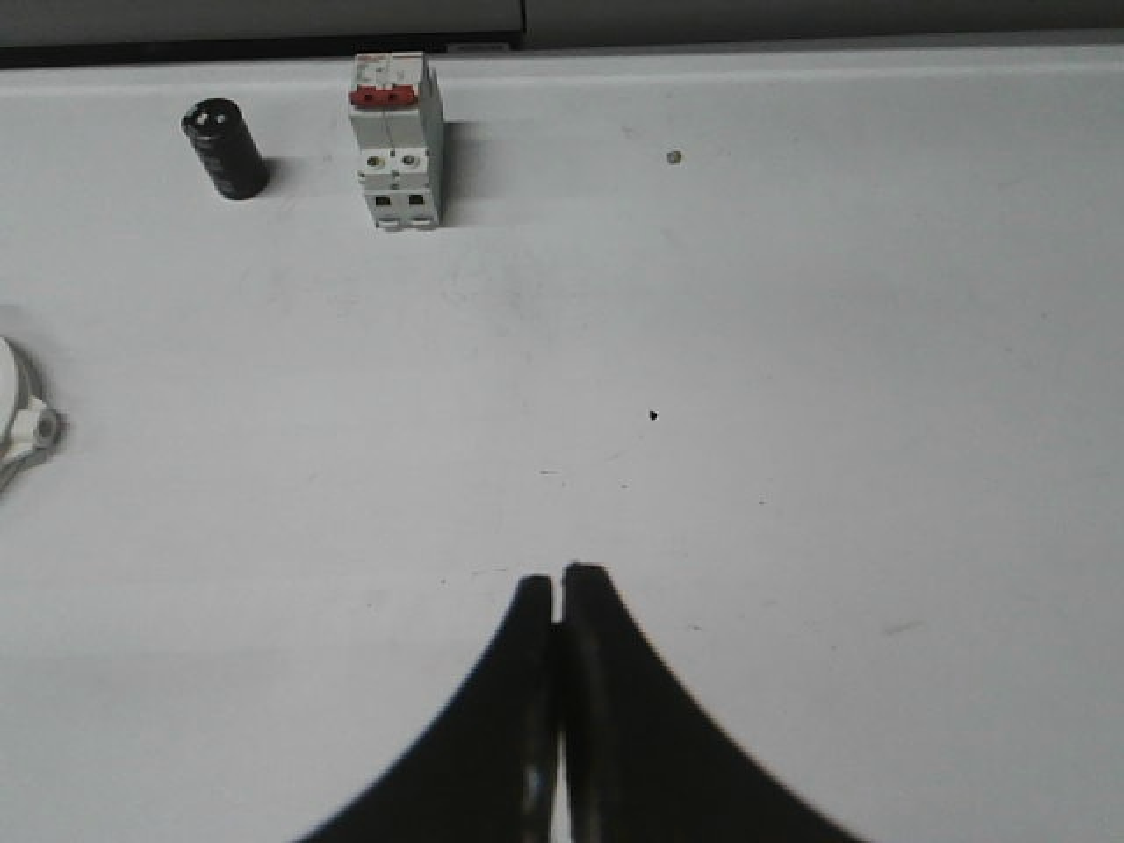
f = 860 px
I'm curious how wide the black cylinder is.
1.1 in.
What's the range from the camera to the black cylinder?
17.6 in.
